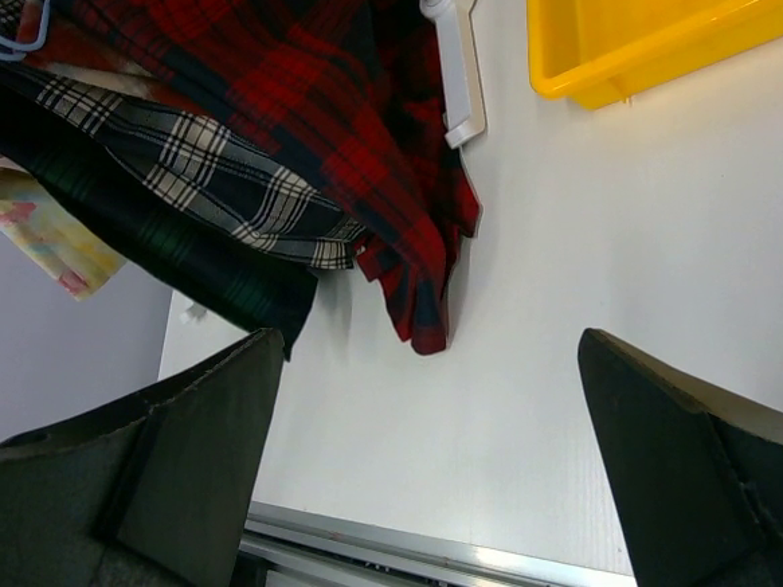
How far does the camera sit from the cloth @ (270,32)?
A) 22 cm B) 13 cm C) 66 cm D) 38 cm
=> D)
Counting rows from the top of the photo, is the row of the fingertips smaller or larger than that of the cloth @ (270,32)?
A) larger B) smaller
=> A)
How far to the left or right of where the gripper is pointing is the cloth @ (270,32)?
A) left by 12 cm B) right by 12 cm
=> A)
